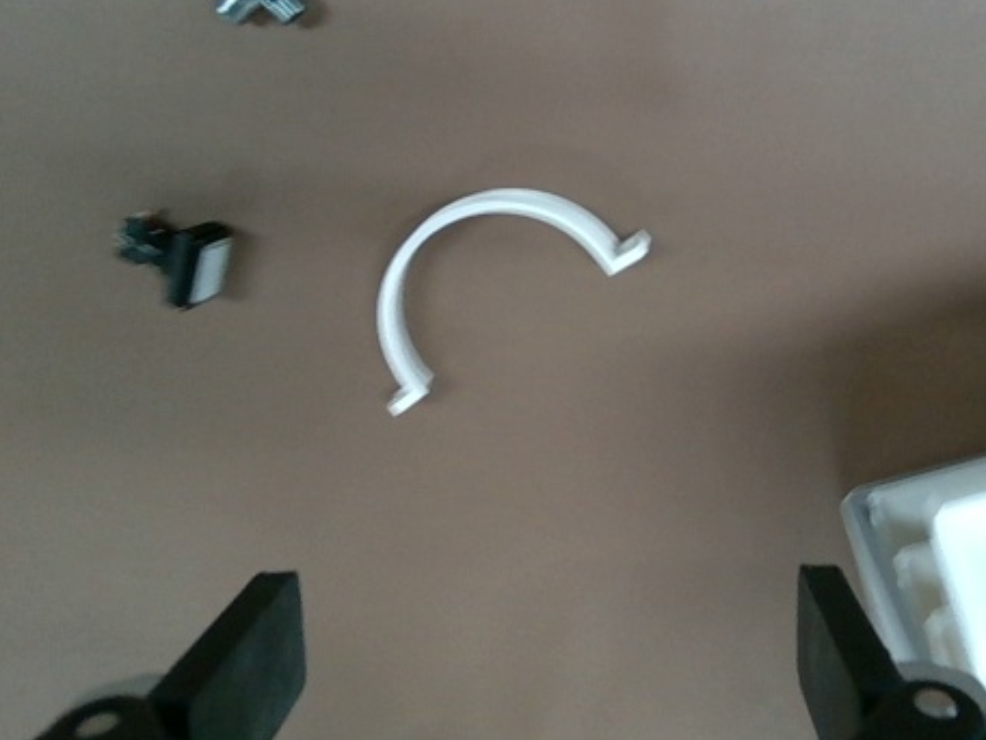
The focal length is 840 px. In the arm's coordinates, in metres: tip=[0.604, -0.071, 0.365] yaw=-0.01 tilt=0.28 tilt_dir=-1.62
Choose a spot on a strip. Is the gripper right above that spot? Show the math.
Strip: at (431, 234)
Where the gripper would land: (595, 149)
Gap right in the image: about -0.104 m
Gap up in the image: about -0.051 m
Image right, in the arm's axes = (cos(yaw), sin(yaw)) = (cos(-0.01), sin(-0.01)) = (1.000, -0.010)
Image up, in the arm's axes = (-sin(yaw), cos(yaw)) = (0.010, 1.000)
Move = gap right * image right + gap up * image up = -0.104 * (1.000, -0.010) + (-0.051) * (0.010, 1.000) = (-0.105, -0.050) m
New position = tip + move = (0.604, -0.071) + (-0.105, -0.050) = (0.499, -0.121) m
Length of the move = sqrt((-0.105)^2 + (-0.050)^2) = 0.116 m
Lined up (within 0.02 m)? 0.116 >= 0.02, so no
